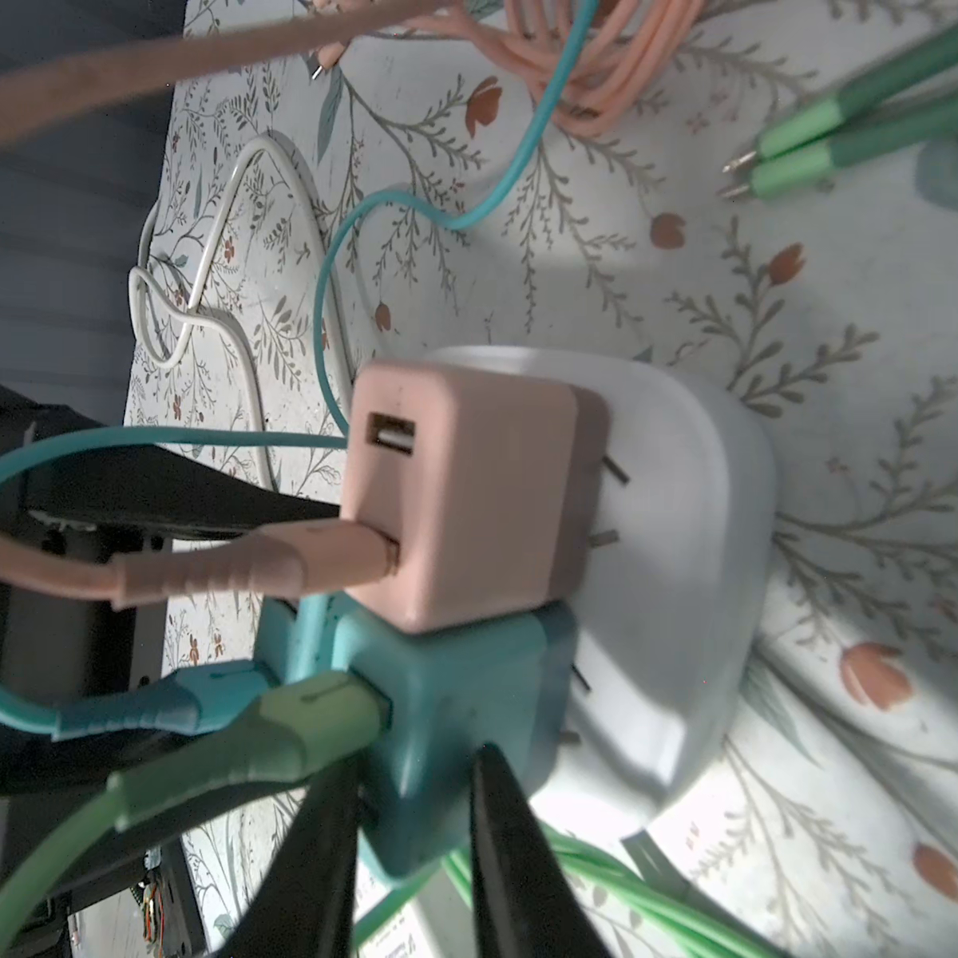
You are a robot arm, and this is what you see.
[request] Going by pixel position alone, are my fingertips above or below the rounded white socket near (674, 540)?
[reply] below
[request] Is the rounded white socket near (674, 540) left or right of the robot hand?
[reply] right
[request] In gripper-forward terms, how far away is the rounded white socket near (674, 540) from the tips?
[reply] 0.019m
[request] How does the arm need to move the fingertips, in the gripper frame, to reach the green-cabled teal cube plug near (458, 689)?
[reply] right: 0.007m, up: 0.019m, forward: 0.000m
